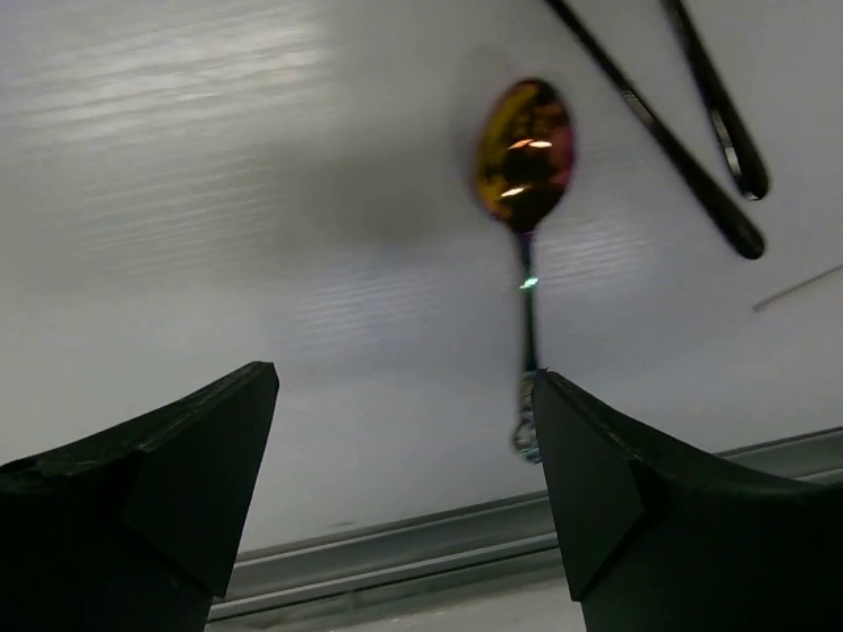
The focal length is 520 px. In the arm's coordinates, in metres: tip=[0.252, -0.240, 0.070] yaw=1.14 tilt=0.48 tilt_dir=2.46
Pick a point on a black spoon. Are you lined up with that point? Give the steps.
Black spoon: at (735, 227)
Where the gripper would land: (389, 305)
Error right in the image: about 0.132 m
Error up in the image: about 0.028 m
Image right, in the arm's axes = (cos(yaw), sin(yaw)) = (cos(1.14), sin(1.14)) = (0.418, 0.909)
Image up, in the arm's axes = (-sin(yaw), cos(yaw)) = (-0.909, 0.418)
Move = error right * image right + error up * image up = 0.132 * (0.418, 0.909) + 0.028 * (-0.909, 0.418) = (0.030, 0.132) m
Target = tip + move = (0.252, -0.240) + (0.030, 0.132) = (0.282, -0.108) m
Length of the move = sqrt(0.030^2 + 0.132^2) = 0.135 m
Lined up (within 0.02 m)? 0.135 >= 0.02, so no
